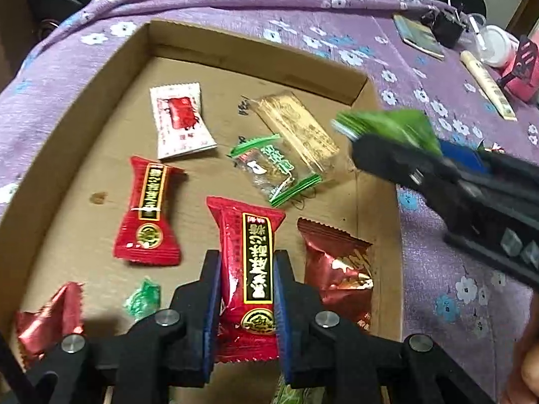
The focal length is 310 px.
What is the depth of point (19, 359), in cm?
11.2
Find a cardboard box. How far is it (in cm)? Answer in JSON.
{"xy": [56, 234], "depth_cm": 15.7}
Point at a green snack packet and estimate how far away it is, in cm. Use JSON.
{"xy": [405, 125], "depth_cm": 12.8}
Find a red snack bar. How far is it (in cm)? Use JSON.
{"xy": [145, 238], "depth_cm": 15.4}
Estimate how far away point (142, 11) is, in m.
0.290
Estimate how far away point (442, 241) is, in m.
0.204
